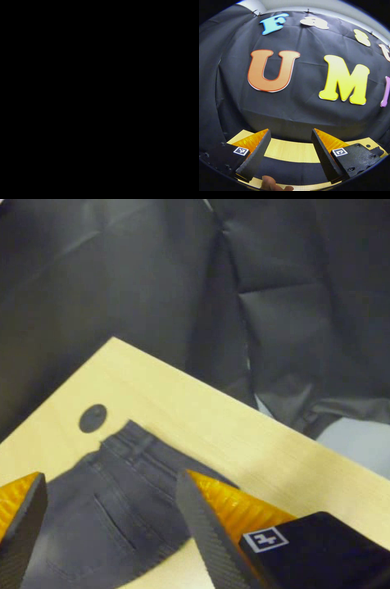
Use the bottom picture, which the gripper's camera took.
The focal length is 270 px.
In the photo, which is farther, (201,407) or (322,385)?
(322,385)

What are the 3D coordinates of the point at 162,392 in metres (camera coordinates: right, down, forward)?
(-0.045, -0.002, 0.364)

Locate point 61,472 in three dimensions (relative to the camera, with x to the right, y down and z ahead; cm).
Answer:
(-18.1, 13.4, 32.4)

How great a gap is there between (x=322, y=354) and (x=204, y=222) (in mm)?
593

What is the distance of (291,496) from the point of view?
0.711 feet

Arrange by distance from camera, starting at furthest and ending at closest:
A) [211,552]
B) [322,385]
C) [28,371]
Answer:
[322,385], [28,371], [211,552]

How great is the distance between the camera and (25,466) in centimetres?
35.7

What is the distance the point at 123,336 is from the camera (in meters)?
0.494

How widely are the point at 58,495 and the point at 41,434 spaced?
0.155m

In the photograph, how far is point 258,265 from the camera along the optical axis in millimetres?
632

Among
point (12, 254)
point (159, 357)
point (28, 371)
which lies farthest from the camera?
point (159, 357)

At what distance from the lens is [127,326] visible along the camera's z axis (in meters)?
0.489

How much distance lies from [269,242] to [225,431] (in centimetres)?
56.4

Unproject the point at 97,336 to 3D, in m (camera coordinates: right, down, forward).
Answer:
(-0.177, -0.122, 0.450)

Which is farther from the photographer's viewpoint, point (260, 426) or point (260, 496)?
point (260, 426)

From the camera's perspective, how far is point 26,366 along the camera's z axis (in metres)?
0.373

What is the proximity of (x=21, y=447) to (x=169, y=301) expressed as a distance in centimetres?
45.8

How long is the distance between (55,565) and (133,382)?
32.3 cm

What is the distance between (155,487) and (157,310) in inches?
16.32

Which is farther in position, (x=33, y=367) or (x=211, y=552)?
(x=33, y=367)

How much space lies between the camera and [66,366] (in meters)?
0.433

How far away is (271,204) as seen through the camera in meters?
0.444

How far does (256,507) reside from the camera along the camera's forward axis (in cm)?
10.8
